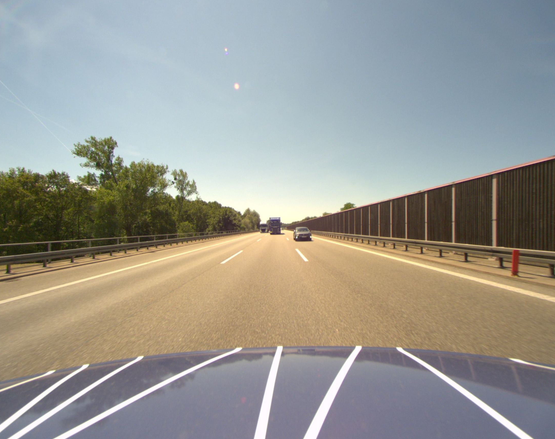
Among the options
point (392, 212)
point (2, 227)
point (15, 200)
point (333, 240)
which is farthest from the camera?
point (15, 200)

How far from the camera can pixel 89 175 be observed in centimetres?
6226

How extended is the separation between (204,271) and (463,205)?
37.3 feet

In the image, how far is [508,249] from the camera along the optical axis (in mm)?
8060

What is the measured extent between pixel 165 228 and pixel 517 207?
229ft

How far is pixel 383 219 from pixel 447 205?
22.1ft

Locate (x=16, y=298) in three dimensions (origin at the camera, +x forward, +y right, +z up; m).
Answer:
(6.12, -6.88, -2.11)

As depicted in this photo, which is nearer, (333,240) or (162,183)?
(333,240)

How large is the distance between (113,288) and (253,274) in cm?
421

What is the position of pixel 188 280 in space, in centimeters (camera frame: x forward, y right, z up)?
(757, -290, -201)

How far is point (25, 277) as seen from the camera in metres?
8.68

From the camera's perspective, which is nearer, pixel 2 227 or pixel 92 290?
pixel 92 290

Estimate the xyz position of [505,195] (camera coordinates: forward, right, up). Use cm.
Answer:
(819, 811, 85)

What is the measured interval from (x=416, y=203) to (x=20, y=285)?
1794 centimetres

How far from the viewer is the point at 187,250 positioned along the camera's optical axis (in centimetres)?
1858

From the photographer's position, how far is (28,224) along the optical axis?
163 feet

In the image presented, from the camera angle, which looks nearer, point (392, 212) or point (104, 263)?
point (104, 263)

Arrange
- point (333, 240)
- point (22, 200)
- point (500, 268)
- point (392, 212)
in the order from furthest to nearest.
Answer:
point (22, 200) → point (333, 240) → point (392, 212) → point (500, 268)

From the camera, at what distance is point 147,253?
16478mm

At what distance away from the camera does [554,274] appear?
258 inches

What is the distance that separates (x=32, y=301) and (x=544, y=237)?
1437cm

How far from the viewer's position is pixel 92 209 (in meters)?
63.0

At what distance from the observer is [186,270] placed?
9568mm
